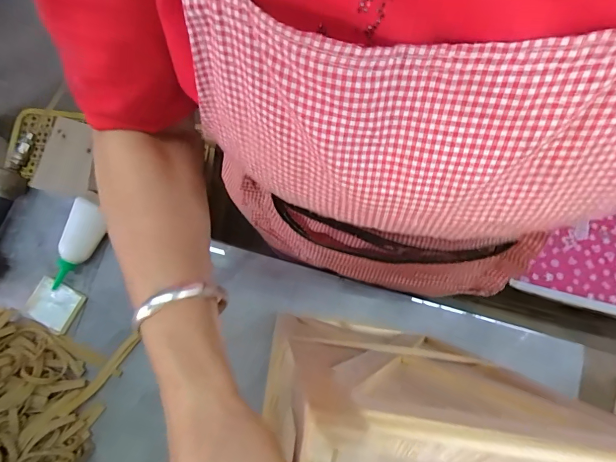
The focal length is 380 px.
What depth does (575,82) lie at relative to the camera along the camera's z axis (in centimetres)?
15.4

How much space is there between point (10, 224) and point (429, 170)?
0.686 metres

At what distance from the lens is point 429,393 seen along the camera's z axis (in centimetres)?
33.0

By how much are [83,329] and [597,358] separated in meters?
0.848

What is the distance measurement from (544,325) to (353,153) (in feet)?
4.348

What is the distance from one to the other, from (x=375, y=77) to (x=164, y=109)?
0.155 meters

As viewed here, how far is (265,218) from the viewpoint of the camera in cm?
46.6

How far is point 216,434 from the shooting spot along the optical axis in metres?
0.175

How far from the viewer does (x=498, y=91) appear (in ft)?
0.531

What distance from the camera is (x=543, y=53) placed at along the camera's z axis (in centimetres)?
14.9

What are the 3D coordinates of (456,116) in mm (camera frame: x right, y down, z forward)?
(65, -51, 173)

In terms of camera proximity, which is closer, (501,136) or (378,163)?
(501,136)

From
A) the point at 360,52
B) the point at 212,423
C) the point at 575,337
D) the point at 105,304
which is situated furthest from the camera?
the point at 575,337

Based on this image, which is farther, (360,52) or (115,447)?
(115,447)

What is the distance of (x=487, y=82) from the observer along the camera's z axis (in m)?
0.161

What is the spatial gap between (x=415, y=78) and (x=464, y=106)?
0.082 ft

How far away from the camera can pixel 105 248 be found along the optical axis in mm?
609

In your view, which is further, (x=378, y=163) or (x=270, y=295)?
(x=270, y=295)

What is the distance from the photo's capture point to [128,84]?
0.218 m

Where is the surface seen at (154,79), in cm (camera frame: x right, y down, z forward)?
(-9.5, -9.4, 22.7)

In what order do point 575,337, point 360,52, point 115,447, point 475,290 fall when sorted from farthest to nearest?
point 575,337 → point 115,447 → point 475,290 → point 360,52

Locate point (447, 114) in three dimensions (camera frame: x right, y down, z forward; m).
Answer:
(0.062, -0.052, 0.174)

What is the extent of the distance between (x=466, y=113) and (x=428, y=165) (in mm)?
28
